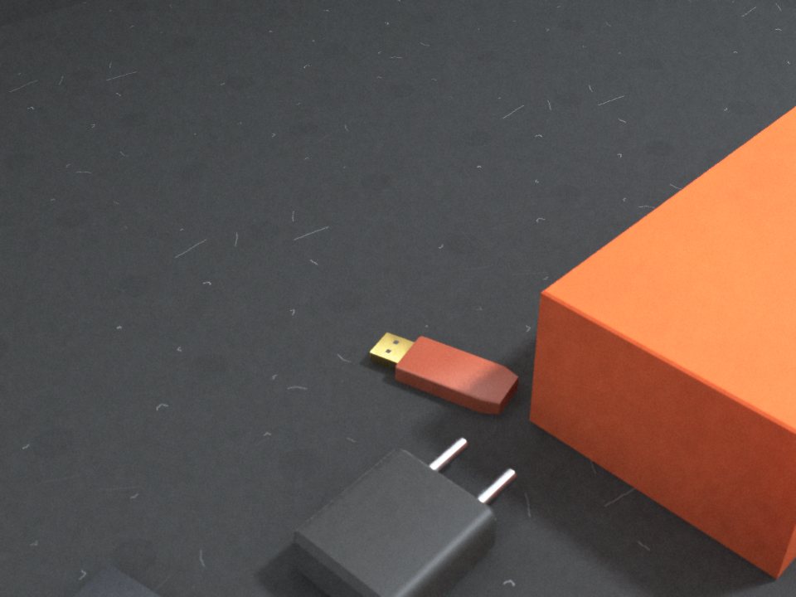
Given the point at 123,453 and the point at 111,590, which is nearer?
the point at 111,590

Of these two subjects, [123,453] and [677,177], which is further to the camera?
[677,177]

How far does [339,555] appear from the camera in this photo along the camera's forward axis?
0.29 meters

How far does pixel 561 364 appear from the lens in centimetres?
32.5

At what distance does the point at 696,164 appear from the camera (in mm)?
469

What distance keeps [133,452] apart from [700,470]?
0.18 m

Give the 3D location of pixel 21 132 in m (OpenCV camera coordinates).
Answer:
(-0.177, -0.078, 0.501)

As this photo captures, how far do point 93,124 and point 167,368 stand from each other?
0.592 ft

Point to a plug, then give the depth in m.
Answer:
(447, 372), 0.360 m

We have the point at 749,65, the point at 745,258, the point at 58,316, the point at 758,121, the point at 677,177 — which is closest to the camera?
the point at 745,258

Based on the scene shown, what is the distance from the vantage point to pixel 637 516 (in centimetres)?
32.0

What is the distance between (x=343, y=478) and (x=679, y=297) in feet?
0.38

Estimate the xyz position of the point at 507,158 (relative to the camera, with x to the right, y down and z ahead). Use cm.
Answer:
(4.9, -6.2, 47.5)

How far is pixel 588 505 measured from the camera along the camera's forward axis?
32.4 cm

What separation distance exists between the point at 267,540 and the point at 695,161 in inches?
10.45

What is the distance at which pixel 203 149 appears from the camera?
0.49 metres

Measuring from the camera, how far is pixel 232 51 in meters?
0.56

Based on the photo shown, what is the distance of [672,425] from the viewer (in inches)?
11.89
